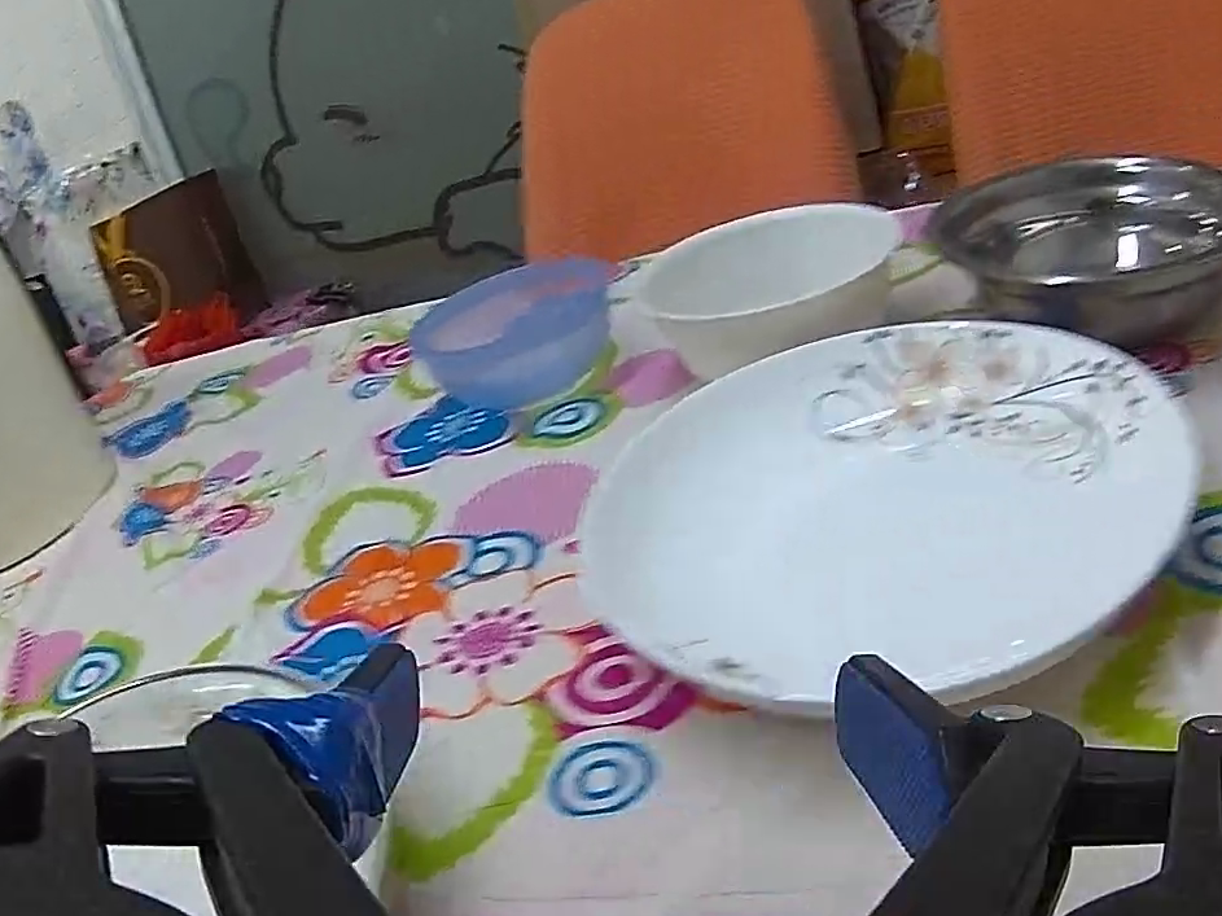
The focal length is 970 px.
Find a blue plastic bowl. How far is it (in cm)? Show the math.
Pixel: (516, 342)
Edges: (427, 374), (609, 303)
Size in pixels = sqrt((609 - 427)^2 + (374 - 303)^2) = 195 px
Real size ≈ 8.7 cm
Distance = focal length * real size / size in pixels = 970 * 8.7 / 195 = 43.3 cm
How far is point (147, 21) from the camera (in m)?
1.576
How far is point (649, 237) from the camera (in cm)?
98.0
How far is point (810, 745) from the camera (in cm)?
22.4
